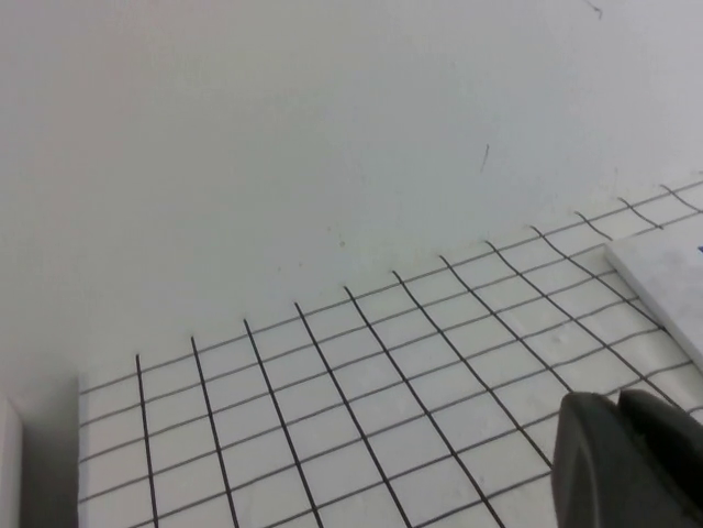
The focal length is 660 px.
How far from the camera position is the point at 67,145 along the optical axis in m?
0.49

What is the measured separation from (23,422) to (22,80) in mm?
314

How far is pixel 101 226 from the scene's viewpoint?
535 mm

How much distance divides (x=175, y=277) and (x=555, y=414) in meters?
0.33

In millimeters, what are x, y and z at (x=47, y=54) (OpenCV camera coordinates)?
(-204, -149, 456)

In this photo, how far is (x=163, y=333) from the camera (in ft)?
1.99

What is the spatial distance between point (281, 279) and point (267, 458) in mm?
190

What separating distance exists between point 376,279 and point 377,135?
0.481 feet

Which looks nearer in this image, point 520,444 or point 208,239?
point 520,444

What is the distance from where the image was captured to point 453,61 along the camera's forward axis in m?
0.56

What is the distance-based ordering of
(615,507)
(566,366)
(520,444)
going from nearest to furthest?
1. (615,507)
2. (520,444)
3. (566,366)

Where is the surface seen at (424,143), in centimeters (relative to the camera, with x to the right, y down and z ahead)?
(6.9, -11.6, 59.7)

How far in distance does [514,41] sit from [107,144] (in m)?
0.35

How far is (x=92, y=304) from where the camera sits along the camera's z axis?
1.867ft

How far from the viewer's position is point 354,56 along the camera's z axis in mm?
532

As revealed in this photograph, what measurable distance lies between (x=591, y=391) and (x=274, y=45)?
1.143ft

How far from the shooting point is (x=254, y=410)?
1.723ft

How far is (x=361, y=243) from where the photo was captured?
0.63 meters

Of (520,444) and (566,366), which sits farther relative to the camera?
(566,366)

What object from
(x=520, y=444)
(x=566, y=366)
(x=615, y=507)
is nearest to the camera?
(x=615, y=507)

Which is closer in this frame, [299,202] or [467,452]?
[467,452]

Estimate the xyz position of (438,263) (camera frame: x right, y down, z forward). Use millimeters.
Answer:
(91, -9, 659)

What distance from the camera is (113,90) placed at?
48.3 cm
